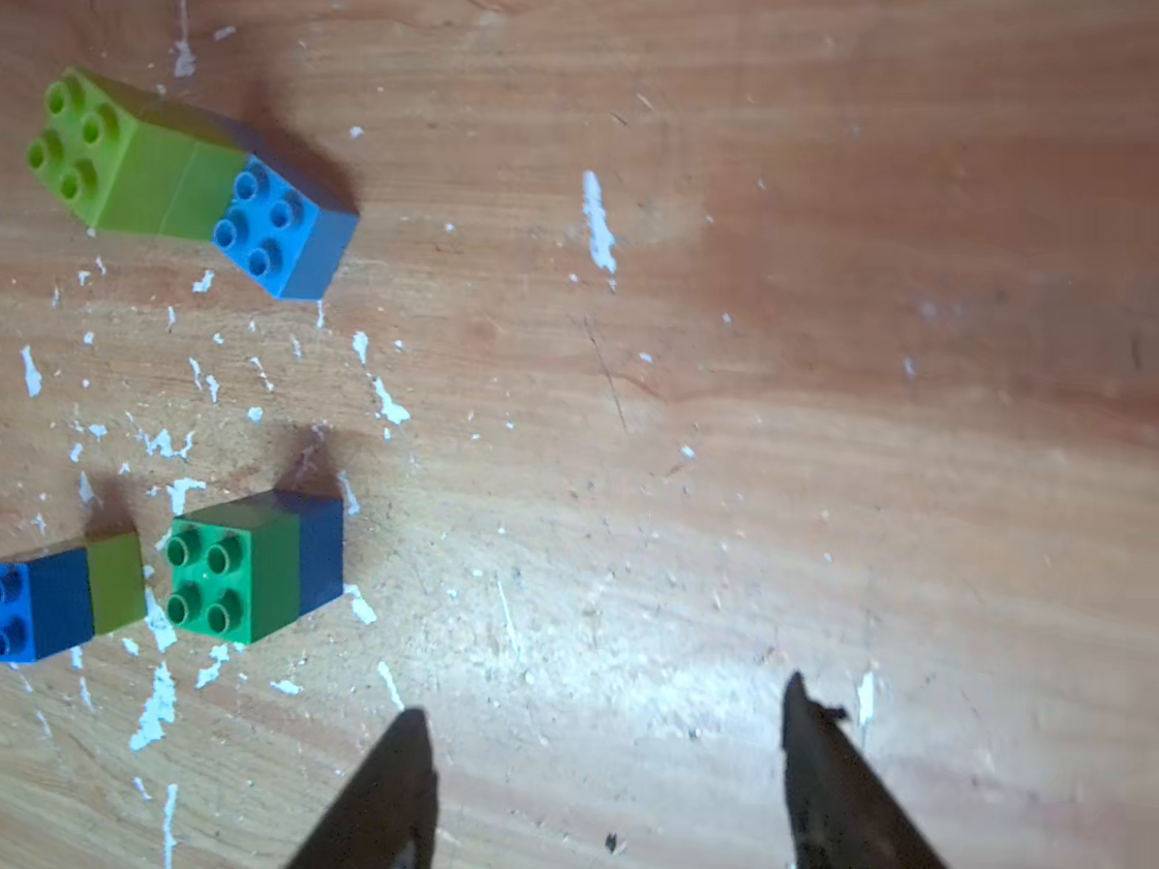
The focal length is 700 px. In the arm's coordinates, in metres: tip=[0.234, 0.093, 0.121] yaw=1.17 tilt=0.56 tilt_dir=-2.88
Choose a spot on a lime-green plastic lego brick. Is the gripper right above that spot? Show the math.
Lime-green plastic lego brick: at (109, 556)
Spot straight below the gripper: (754, 527)
Gap right in the picture ≈ -0.252 m
Gap up in the picture ≈ -0.034 m
Picture right, in the arm's axes = (cos(yaw), sin(yaw)) = (cos(1.17), sin(1.17)) = (0.390, 0.921)
Picture up, in the arm's axes = (-sin(yaw), cos(yaw)) = (-0.921, 0.390)
Move = gap right × picture right + gap up × picture up = -0.252 × (0.390, 0.921) + (-0.034) × (-0.921, 0.390) = (-0.067, -0.245) m
Target = tip + move = (0.234, 0.093) + (-0.067, -0.245) = (0.167, -0.152) m
Distance to move = √((-0.067)² + (-0.245)²) = 0.254 m
Lined up (within 0.02 m)? 0.254 ≥ 0.02, so no
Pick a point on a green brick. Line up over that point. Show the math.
Green brick: at (233, 542)
Spot straight below the gripper: (754, 527)
Gap right in the picture ≈ -0.155 m
Gap up in the picture ≈ -0.010 m
Picture right, in the arm's axes = (cos(yaw), sin(yaw)) = (cos(1.17), sin(1.17)) = (0.390, 0.921)
Picture up, in the arm's axes = (-sin(yaw), cos(yaw)) = (-0.921, 0.390)
Move = gap right × picture right + gap up × picture up = -0.155 × (0.390, 0.921) + (-0.010) × (-0.921, 0.390) = (-0.051, -0.147) m
Target = tip + move = (0.234, 0.093) + (-0.051, -0.147) = (0.183, -0.054) m
Distance to move = √((-0.051)² + (-0.147)²) = 0.156 m
Lined up before moving (within 0.02 m)? 0.156 ≥ 0.02, so no
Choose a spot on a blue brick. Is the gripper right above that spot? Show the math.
Blue brick: at (26, 599)
Spot straight below the gripper: (754, 527)
Gap right in the picture ≈ -0.248 m
Gap up in the picture ≈ -0.039 m
Picture right, in the arm's axes = (cos(yaw), sin(yaw)) = (cos(1.17), sin(1.17)) = (0.390, 0.921)
Picture up, in the arm's axes = (-sin(yaw), cos(yaw)) = (-0.921, 0.390)
Move = gap right × picture right + gap up × picture up = -0.248 × (0.390, 0.921) + (-0.039) × (-0.921, 0.390) = (-0.061, -0.244) m
Target = tip + move = (0.234, 0.093) + (-0.061, -0.244) = (0.173, -0.151) m
Distance to move = √((-0.061)² + (-0.244)²) = 0.252 m
Lined up (within 0.02 m)? 0.252 ≥ 0.02, so no
